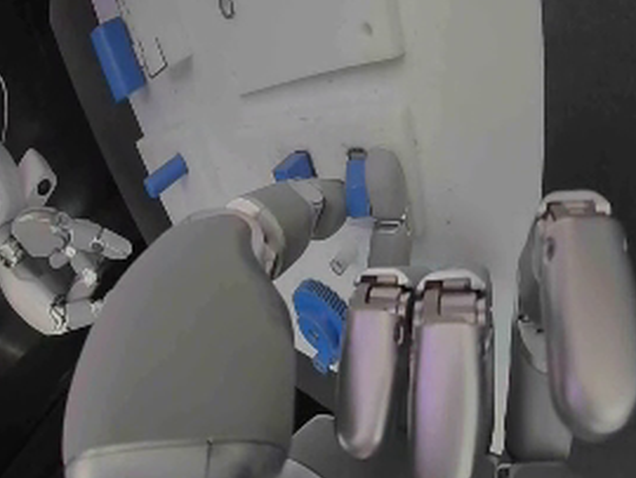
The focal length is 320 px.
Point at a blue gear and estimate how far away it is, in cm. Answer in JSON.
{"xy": [321, 316], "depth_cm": 21.8}
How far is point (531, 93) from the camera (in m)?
0.089
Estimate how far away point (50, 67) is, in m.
0.690
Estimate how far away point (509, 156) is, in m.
0.104
